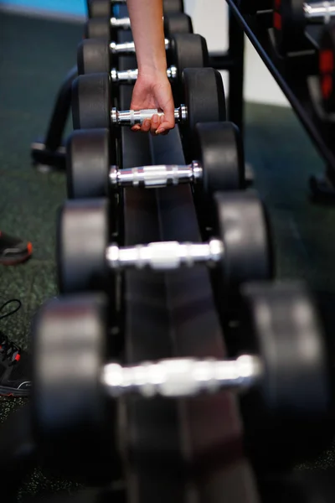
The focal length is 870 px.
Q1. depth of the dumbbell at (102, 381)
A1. The dumbbell at (102, 381) sits 32.9 inches from the camera.

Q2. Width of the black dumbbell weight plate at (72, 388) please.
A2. Edge to edge, the black dumbbell weight plate at (72, 388) spans 2.5 inches.

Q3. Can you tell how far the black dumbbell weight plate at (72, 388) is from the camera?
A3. Looking through the camera, the black dumbbell weight plate at (72, 388) is about 32.5 inches away.

